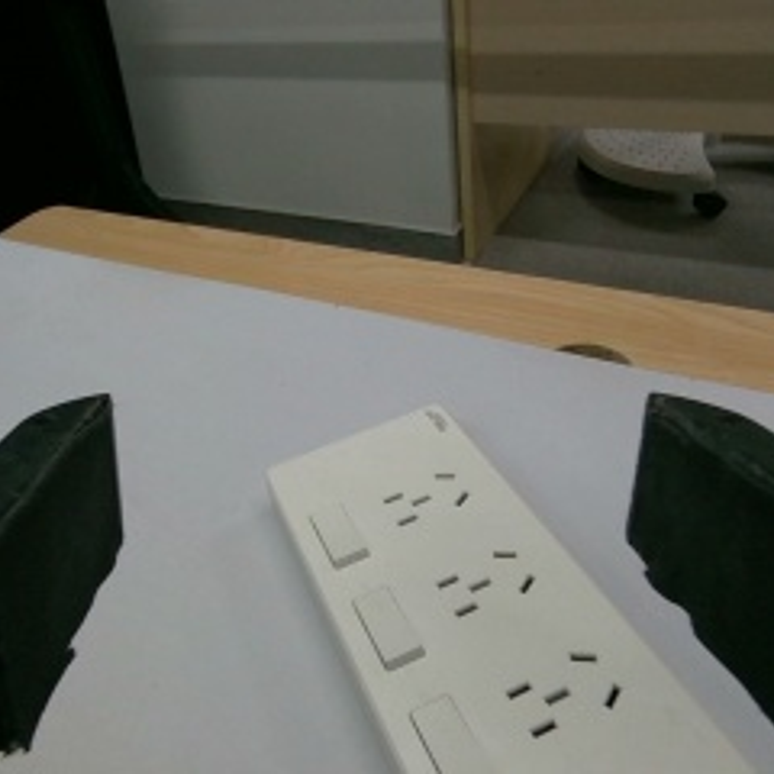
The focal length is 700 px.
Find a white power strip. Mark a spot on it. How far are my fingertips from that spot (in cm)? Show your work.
Where the fingertips would meet: pixel (369, 440), depth ≈ 11.2 cm
White power strip: pixel (514, 678), depth ≈ 21.3 cm
Forward = object depth − fingertip depth = 21.3 − 11.2 = 10.1 cm
Right of the fingertips ≈ 5.2 cm
Down from the fingertips ≈ 8.0 cm
Straight-line distance = √(forward² + right² + down²) = √(10.1² + 5.2² + 8.0²) = 13.9 cm
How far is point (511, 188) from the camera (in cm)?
172.2
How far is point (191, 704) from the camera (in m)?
0.251
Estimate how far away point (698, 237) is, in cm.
155.1
